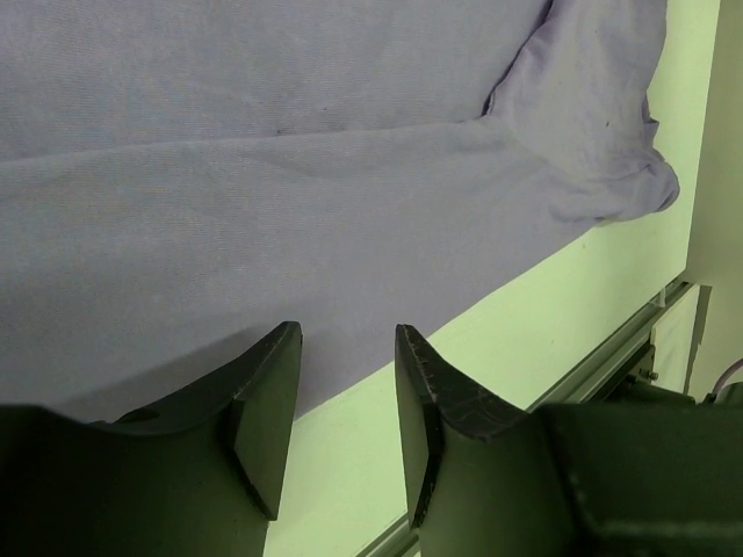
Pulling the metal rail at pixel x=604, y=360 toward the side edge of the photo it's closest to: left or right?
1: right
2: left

1

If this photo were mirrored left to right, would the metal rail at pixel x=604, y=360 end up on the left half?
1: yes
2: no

1

